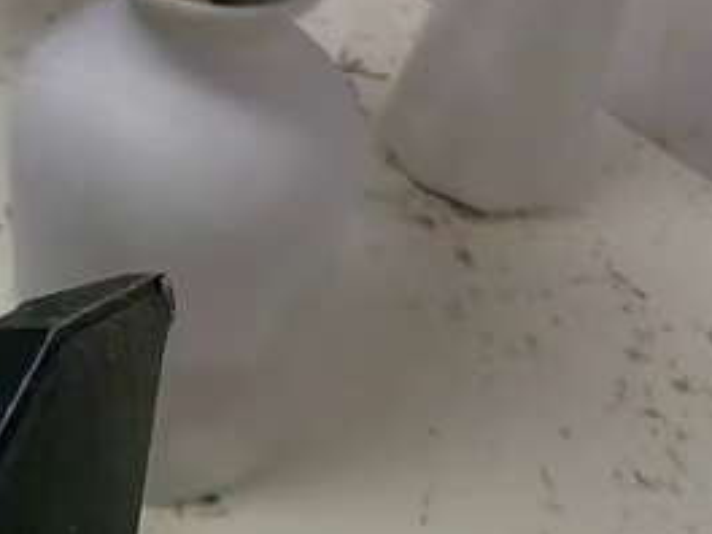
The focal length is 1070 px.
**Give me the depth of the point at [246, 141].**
212 mm

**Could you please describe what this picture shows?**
Pale, smooth vase-like vessels stand on a light surface scattered with small dark bits of debris, with a dark gripper part visible at the lower left.

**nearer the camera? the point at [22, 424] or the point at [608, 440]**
the point at [22, 424]

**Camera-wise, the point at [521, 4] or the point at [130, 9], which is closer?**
the point at [130, 9]

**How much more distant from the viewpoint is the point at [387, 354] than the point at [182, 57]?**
124 mm

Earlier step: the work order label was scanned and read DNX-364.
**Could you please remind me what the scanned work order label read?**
The work order label read DNX-364.

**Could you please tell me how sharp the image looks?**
Rather soft and blurry.

